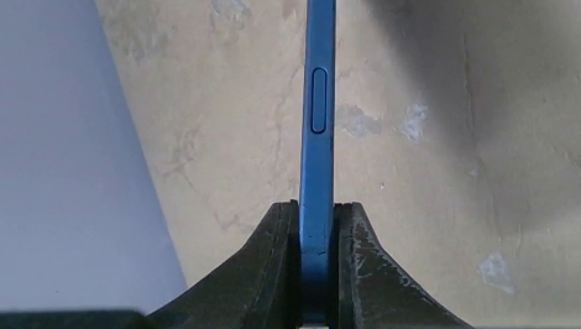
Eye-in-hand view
i need the depth for pixel (234, 214)
A: 381 mm B: 781 mm
A
How much farther from the camera is pixel (161, 303) than pixel (182, 51)?
A: 469 mm B: 243 mm C: 126 mm
C
Please report the distance between the lens and pixel (367, 137).
A: 115 mm B: 248 mm
B
Compute the depth of pixel (40, 51) in camera coordinates.
A: 501 mm B: 107 mm C: 49 mm D: 231 mm
A
Need to know if pixel (548, 118) is further from the camera than pixel (254, 296).
A: Yes B: No
A
